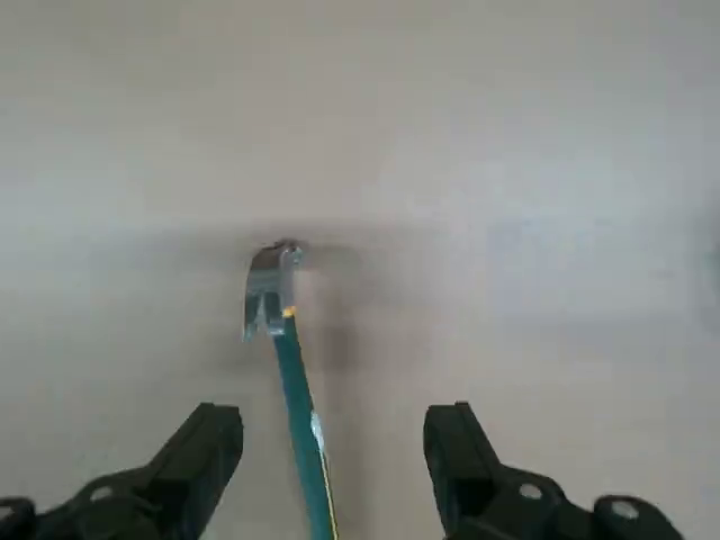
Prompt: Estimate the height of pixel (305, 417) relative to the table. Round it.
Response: 4 cm

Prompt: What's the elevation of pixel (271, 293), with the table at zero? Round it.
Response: 8 cm

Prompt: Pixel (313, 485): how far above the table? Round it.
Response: 4 cm

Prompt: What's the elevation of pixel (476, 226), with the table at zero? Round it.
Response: 0 cm

